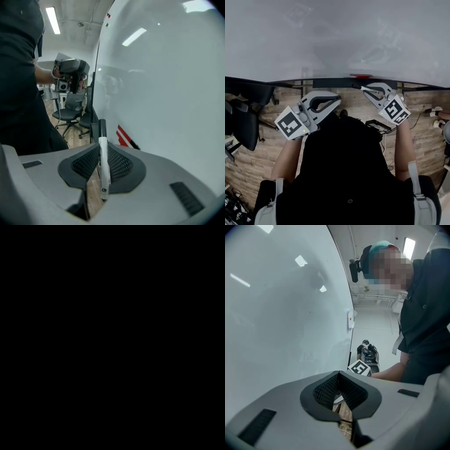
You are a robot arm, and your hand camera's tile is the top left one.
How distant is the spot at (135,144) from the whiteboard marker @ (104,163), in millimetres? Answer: About 74mm
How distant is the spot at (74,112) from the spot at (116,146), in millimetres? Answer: About 1303mm
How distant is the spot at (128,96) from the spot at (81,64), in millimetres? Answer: About 133mm
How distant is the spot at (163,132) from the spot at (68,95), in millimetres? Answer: About 1668mm
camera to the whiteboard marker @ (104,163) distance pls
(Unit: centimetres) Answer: About 9.9cm
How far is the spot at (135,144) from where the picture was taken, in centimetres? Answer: About 13.3cm
